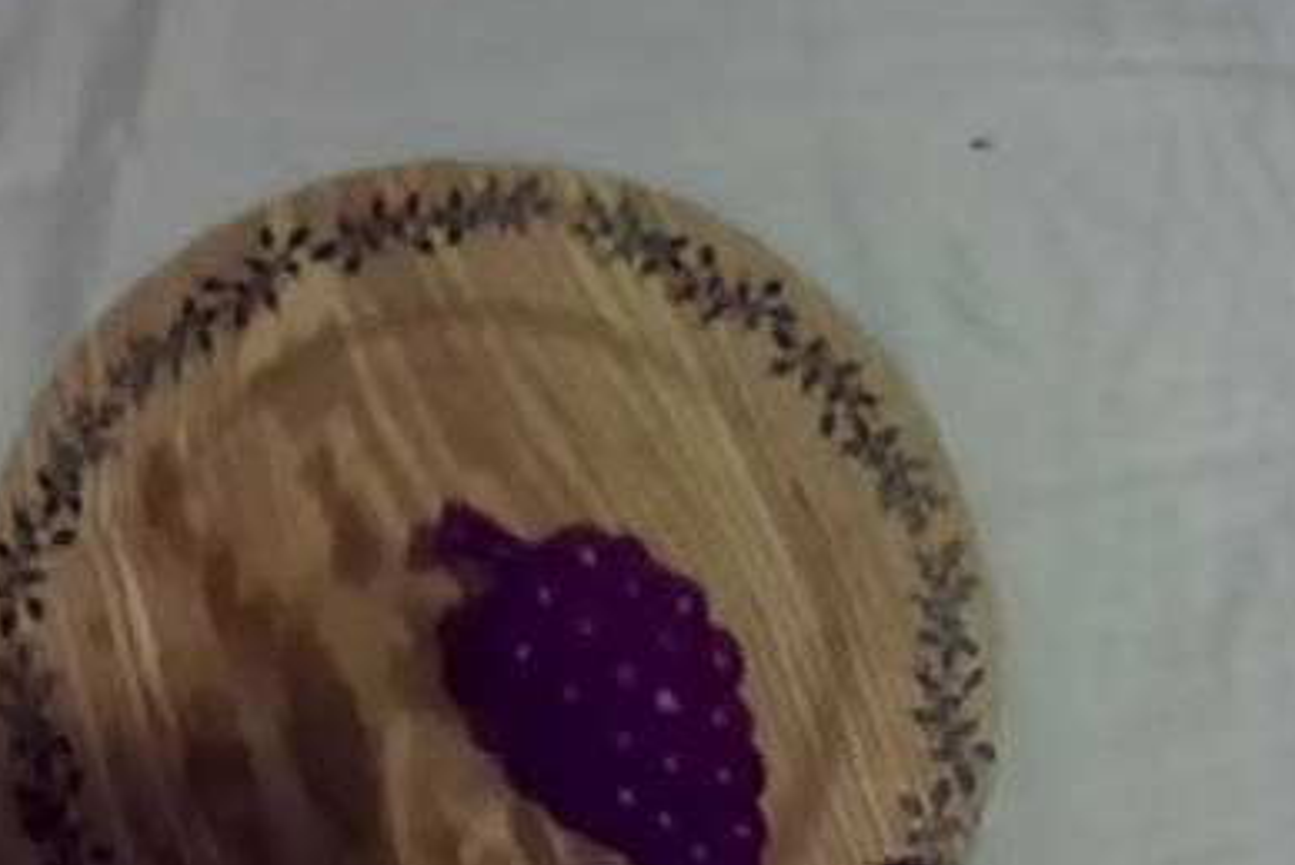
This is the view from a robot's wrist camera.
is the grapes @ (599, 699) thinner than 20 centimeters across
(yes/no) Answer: Yes.
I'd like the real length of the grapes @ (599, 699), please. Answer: Around 13.5 centimeters.
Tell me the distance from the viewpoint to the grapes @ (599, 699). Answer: Around 37.3 centimeters.
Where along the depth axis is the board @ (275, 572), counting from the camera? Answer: Around 39.2 centimeters.
